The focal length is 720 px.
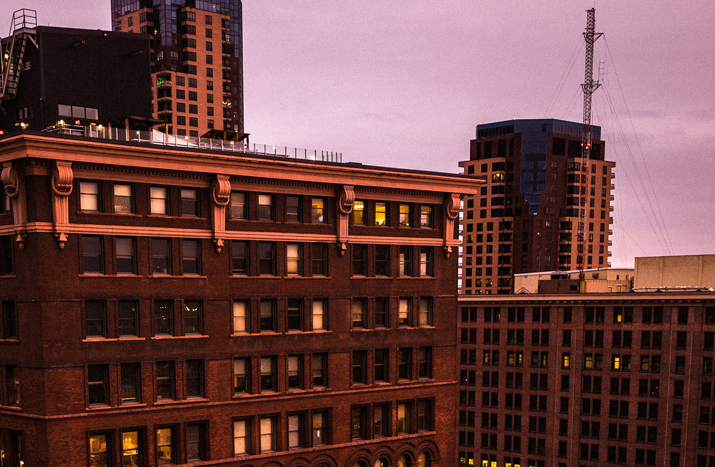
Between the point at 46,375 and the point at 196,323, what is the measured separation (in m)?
8.90

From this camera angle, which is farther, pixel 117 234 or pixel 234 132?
pixel 234 132

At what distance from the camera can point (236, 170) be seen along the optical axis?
41055mm

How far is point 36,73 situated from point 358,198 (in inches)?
884

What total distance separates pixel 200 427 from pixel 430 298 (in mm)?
19331

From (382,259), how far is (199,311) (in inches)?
555

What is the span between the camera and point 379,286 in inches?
1910

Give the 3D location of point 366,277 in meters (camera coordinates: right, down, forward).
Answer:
(0.57, 2.95, 47.67)

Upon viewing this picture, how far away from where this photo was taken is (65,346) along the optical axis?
1368 inches

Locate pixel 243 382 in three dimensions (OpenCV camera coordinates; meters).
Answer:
(-6.78, 8.86, 42.01)

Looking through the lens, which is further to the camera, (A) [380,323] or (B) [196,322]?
(A) [380,323]

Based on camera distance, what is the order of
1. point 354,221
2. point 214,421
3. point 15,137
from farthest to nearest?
point 354,221
point 214,421
point 15,137

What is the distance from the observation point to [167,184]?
39080mm

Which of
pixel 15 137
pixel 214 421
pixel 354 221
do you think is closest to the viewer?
pixel 15 137

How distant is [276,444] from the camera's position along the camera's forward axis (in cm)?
4289

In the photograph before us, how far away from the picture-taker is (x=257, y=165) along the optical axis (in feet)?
137

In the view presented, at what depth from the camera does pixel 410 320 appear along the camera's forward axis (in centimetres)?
5048

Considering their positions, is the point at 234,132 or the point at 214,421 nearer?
the point at 214,421

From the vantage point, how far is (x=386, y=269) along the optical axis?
49.3m

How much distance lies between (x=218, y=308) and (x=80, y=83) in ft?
61.1

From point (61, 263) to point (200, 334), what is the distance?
8.86 metres

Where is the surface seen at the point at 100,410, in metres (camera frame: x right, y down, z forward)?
(-13.28, 9.18, 35.74)

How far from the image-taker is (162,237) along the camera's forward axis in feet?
127
